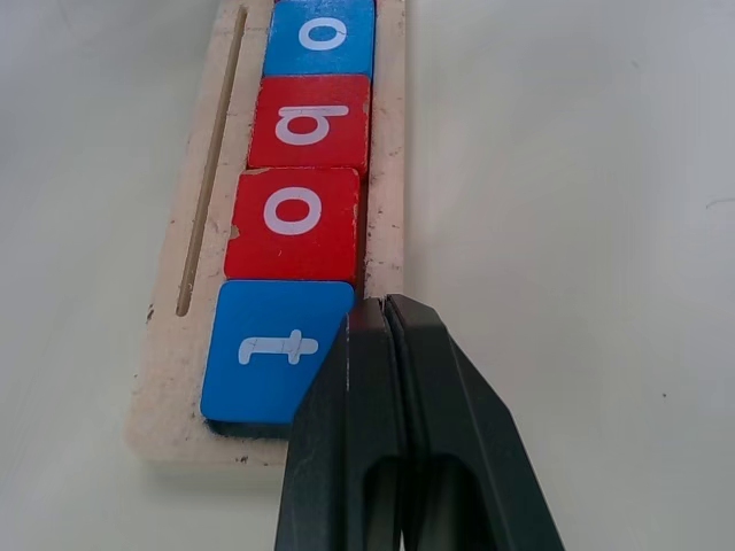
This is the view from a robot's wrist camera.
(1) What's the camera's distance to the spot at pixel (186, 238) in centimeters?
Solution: Approx. 12.1 cm
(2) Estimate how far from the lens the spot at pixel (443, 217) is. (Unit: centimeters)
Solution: Approx. 13.5 cm
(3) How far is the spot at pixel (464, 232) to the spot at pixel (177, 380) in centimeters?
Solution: Approx. 8.6 cm
